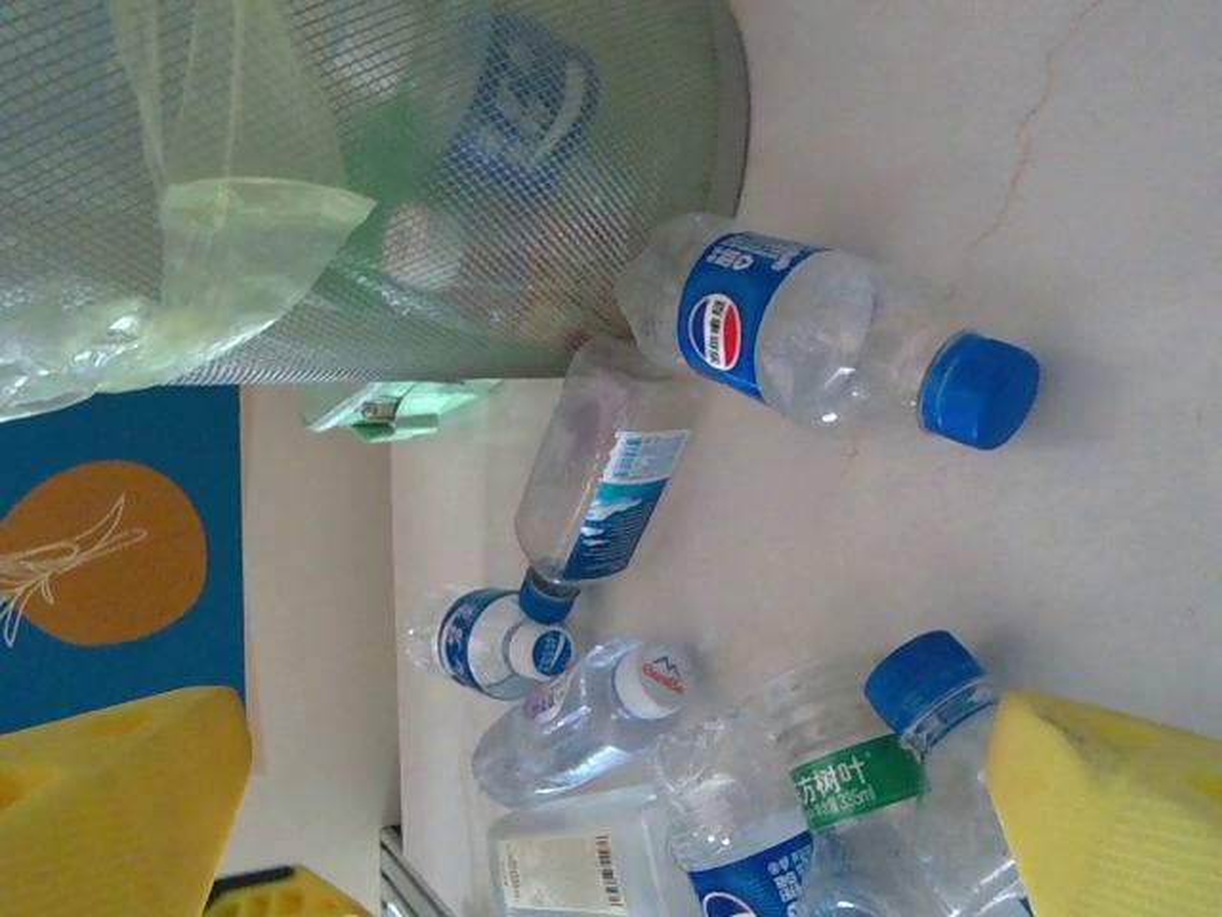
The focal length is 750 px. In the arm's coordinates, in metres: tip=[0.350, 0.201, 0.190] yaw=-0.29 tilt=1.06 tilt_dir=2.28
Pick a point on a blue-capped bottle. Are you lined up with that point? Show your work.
Blue-capped bottle: pixel (833, 339)
Where the gripper would land, going straight down: (1186, 603)
Offset right in the picture ≈ -0.070 m
Offset up in the picture ≈ 0.072 m
Picture right, in the arm's axes = (cos(yaw), sin(yaw)) = (cos(-0.29), sin(-0.29)) = (0.958, -0.286)
Picture up, in the arm's axes = (-sin(yaw), cos(yaw)) = (0.286, 0.958)
Move = offset right × picture right + offset up × picture up = -0.070 × (0.958, -0.286) + 0.072 × (0.286, 0.958) = (-0.046, 0.089) m
New position = tip + move = (0.350, 0.201) + (-0.046, 0.089) = (0.304, 0.290) m
Distance to move = √((-0.046)² + 0.089²) = 0.100 m
Lined up (within 0.02 m)? 0.100 ≥ 0.02, so no
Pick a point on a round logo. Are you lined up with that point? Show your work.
Round logo: pixel (715, 325)
Where the gripper would land, going straight down: (1186, 603)
Offset right in the picture ≈ -0.117 m
Offset up in the picture ≈ 0.083 m
Picture right, in the arm's axes = (cos(yaw), sin(yaw)) = (cos(-0.29), sin(-0.29)) = (0.958, -0.286)
Picture up, in the arm's axes = (-sin(yaw), cos(yaw)) = (0.286, 0.958)
Move = offset right × picture right + offset up × picture up = -0.117 × (0.958, -0.286) + 0.083 × (0.286, 0.958) = (-0.088, 0.113) m
New position = tip + move = (0.350, 0.201) + (-0.088, 0.113) = (0.262, 0.314) m
Distance to move = √((-0.088)² + 0.113²) = 0.143 m
Lined up (within 0.02 m)? 0.143 ≥ 0.02, so no
